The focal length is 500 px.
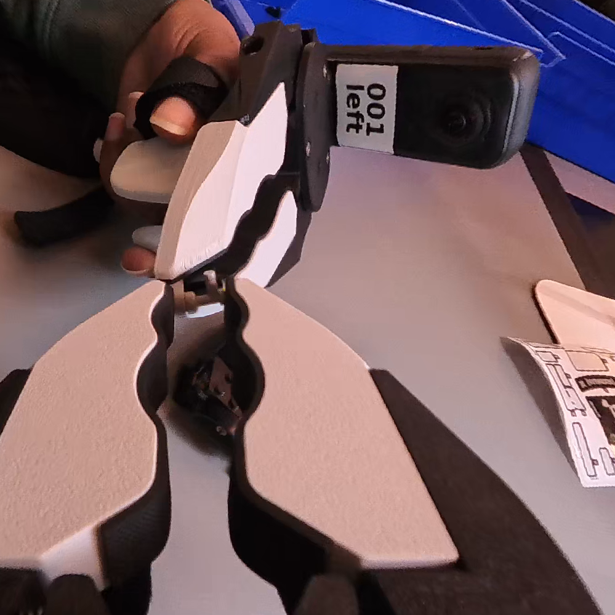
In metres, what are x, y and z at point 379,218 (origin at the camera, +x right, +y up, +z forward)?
(0.049, 0.066, 0.396)

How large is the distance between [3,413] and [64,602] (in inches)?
1.45

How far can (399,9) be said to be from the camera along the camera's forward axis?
1.184 ft

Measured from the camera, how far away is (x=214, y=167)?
14.9 centimetres

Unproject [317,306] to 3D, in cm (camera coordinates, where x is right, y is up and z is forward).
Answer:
(0.3, 0.0, 30.5)

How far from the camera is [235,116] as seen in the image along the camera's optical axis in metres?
0.16

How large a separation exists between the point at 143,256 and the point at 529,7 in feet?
2.35

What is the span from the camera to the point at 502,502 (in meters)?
0.08

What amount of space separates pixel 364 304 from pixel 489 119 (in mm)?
137

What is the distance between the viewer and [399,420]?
89 millimetres

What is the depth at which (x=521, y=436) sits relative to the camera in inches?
13.01

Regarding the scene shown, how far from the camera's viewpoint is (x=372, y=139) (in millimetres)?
250

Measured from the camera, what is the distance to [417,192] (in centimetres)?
45.2

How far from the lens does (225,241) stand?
15.0 cm

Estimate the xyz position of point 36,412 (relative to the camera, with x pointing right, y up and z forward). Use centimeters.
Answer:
(-4.6, -1.8, 7.7)
